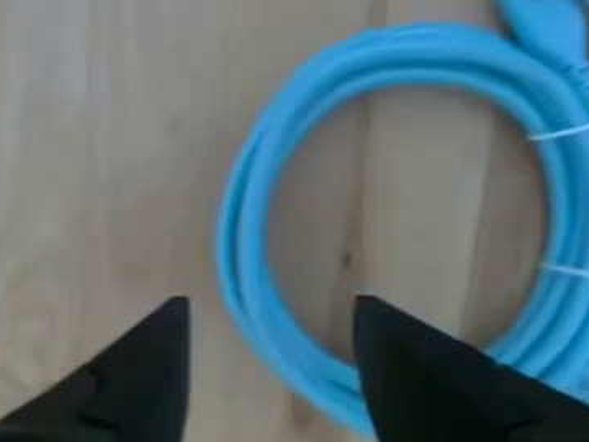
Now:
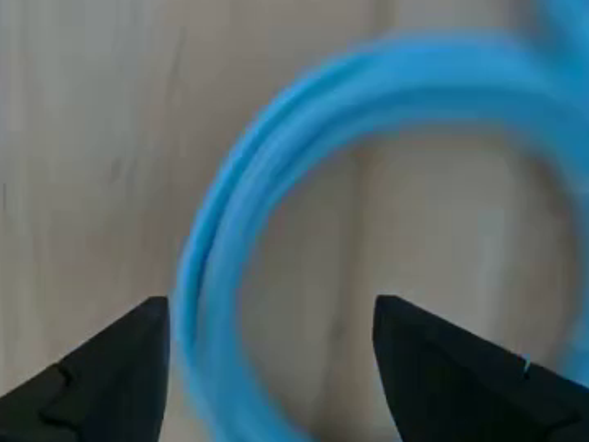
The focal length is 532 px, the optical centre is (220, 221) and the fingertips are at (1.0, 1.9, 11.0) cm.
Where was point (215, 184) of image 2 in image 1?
[249, 139]
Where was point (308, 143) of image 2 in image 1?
[319, 99]
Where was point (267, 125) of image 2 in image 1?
[288, 91]
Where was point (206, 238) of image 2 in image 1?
[240, 186]
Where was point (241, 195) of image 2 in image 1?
[265, 148]
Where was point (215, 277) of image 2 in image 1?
[246, 223]
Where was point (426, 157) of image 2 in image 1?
[415, 113]
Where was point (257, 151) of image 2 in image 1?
[281, 109]
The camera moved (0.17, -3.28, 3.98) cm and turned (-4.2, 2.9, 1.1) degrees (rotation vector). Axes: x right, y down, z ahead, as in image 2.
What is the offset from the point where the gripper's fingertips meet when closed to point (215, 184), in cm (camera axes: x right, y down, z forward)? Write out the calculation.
Match in image 1: (249, 139)
Lens distortion: small
With the camera's turn undone = (249, 139) rotated by (4.2, -2.9, -1.1) degrees = (220, 98)
Shift in y = 98 − 184 = -86 px
Pixels from centre = 98 − 221 = -123 px
Depth = (focal length × move down − pixels from centre × move ahead) / shift = (532 × (-3.28) − (-123) × 3.98) / (-86) = (-1744.96 − (-489.54)) / (-86) = -1255.42 / (-86) = 14.6 cm
Right of the camera = (x − centre x) × depth / focal length = (215 − 220) × 14.6 / 532 = -0.1 cm
Down from the camera = (y − centre y) × depth / focal length = (184 − 221) × 14.6 / 532 = -1.0 cm
From the fingertips = (right, down, depth) − fingertips = (-0.1, -1.0, 14.6) − (1.0, 1.9, 11.0) = (-1.1, -2.9, 3.6) cm
Would closing now pinch that exact spot? no
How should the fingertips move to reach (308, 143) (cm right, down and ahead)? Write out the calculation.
Match in image 1: (319, 99)
Lens distortion: small
With the camera's turn undone = (319, 99) rotated by (4.2, -2.9, -1.1) degrees = (290, 57)
Shift in y = 57 − 143 = -86 px
Pixels from centre = 57 − 221 = -164 px
Depth = (focal length × move down − pixels from centre × move ahead) / shift = (532 × (-3.28) − (-164) × 3.98) / (-86) = (-1744.96 − (-652.72)) / (-86) = -1092.24 / (-86) = 12.7 cm
Right of the camera = (x − centre x) × depth / focal length = (308 − 220) × 12.7 / 532 = 2.1 cm
Down from the camera = (y − centre y) × depth / focal length = (143 − 221) × 12.7 / 532 = -1.9 cm
From the fingertips = (right, down, depth) − fingertips = (2.1, -1.9, 12.7) − (1.0, 1.9, 11.0) = (1.1, -3.8, 1.7) cm
Would closing now pinch that exact spot? no
